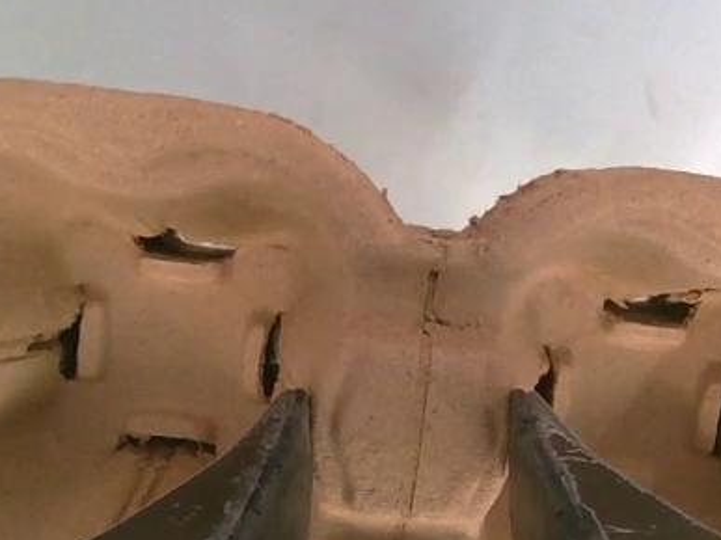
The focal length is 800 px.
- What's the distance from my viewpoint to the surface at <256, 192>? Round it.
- Close to 14 cm.
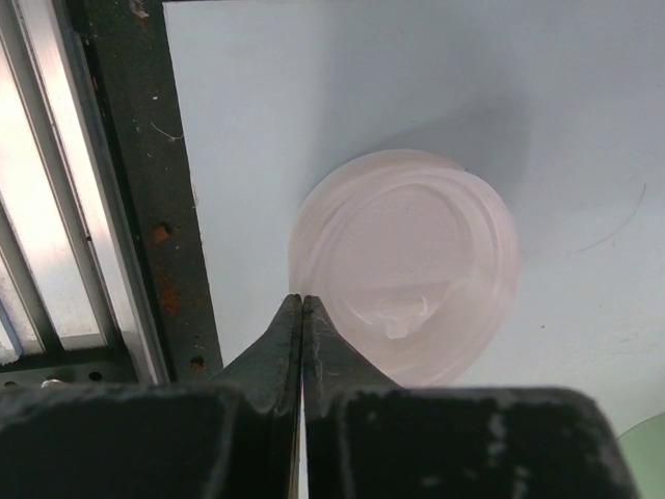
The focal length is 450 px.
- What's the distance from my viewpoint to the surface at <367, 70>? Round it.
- Close to 18 cm.
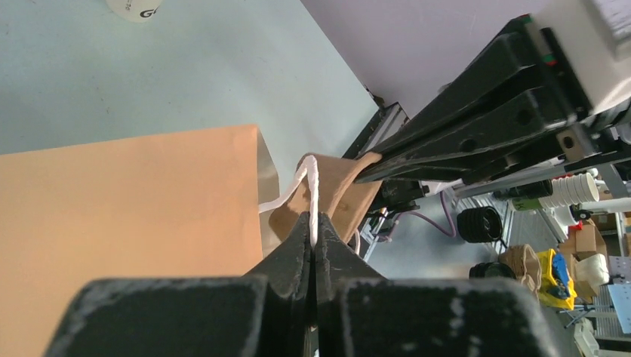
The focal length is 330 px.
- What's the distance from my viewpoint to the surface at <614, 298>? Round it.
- Close to 276 cm.
